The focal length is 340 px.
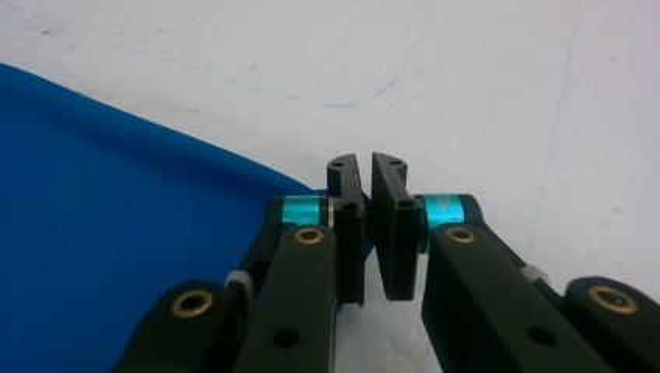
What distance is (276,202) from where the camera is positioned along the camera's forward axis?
90 millimetres

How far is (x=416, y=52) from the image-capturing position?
0.17 metres

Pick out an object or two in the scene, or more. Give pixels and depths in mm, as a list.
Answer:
- blue cloth (117, 233): 130 mm

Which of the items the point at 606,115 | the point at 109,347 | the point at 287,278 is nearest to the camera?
the point at 287,278

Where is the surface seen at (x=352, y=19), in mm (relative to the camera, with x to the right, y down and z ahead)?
(13, -96, 194)

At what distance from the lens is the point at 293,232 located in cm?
7.4

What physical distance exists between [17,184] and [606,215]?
24.8 cm

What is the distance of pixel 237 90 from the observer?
0.570ft

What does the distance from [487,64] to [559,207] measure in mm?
79

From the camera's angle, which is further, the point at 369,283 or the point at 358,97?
the point at 358,97

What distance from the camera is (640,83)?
15.0cm

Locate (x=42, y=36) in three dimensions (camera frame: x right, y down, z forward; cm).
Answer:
(-18.7, -9.8, 21.9)

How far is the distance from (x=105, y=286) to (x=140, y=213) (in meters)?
0.03

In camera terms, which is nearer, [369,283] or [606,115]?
[369,283]

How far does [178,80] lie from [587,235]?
0.20 meters

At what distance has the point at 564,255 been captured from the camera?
11.6cm

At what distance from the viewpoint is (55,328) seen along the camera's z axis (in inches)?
4.22

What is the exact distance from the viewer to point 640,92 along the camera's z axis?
5.81 inches
